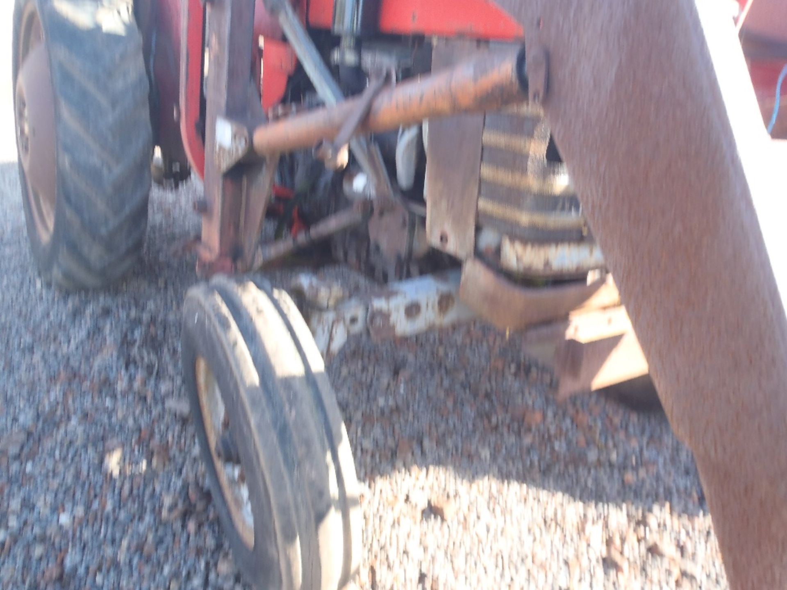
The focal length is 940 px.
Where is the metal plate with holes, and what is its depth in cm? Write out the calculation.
Position in the image: (452, 167)
Opposite edges: (452, 253), (454, 39)
Size in the image = sqrt((454 - 452)^2 + (253 - 39)^2) = 214 px
Physical size: about 46.6 cm
Distance = focal length * physical size / size in the image = 940 * 46.6 / 214 = 204.7 cm
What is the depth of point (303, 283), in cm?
217.1
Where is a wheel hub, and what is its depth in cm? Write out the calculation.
Position in the image: (36, 123)
Opposite edges: (29, 8), (43, 241)
Size in the image = sqrt((43 - 29)^2 + (241 - 8)^2) = 233 px
Physical size: about 73.8 cm
Distance = focal length * physical size / size in the image = 940 * 73.8 / 233 = 297.7 cm
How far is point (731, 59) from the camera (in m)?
1.333
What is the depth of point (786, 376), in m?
1.289
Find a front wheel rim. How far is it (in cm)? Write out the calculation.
Position in the image: (224, 452)
Opposite edges: (199, 356), (251, 548)
Size in the image = sqrt((251 - 199)^2 + (548 - 356)^2) = 199 px
Physical size: about 47.3 cm
Distance = focal length * physical size / size in the image = 940 * 47.3 / 199 = 223.4 cm
